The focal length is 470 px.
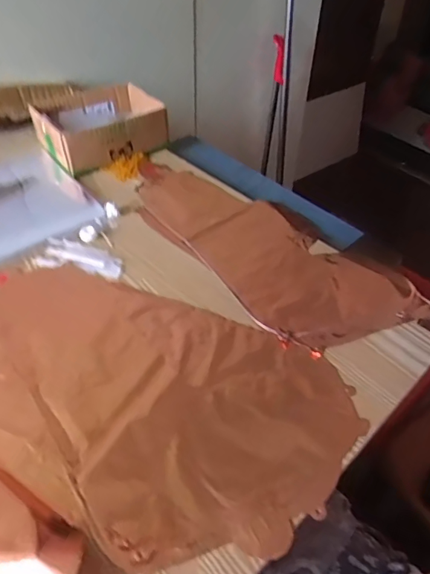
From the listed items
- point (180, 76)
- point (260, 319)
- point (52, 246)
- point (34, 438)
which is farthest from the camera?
point (180, 76)

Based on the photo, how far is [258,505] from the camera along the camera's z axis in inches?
15.70

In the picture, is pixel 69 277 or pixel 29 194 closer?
pixel 69 277

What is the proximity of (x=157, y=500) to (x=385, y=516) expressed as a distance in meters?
0.49

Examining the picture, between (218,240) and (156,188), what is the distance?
161mm

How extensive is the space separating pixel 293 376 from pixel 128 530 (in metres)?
0.22

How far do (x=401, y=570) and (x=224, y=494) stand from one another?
0.23 m

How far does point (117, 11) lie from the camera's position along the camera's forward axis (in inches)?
43.01

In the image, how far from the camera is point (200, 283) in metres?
0.60

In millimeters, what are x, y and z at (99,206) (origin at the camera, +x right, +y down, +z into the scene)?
(-168, -117, 702)

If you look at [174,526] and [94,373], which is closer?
[174,526]

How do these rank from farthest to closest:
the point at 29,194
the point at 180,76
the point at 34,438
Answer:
1. the point at 180,76
2. the point at 29,194
3. the point at 34,438

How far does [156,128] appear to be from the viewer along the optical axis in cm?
79.6

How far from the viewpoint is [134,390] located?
1.589 feet

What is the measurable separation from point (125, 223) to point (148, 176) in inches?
4.77

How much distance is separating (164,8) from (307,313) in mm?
843

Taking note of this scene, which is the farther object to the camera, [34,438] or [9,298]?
[9,298]

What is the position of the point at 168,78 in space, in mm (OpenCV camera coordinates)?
(-118, -538, 1233)

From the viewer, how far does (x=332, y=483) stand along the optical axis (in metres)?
0.41

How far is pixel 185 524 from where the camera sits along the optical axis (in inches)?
15.29

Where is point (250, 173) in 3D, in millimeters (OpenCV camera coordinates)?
(63, -195, 812)

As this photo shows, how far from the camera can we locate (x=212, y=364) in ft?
1.67

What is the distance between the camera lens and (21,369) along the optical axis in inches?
19.56
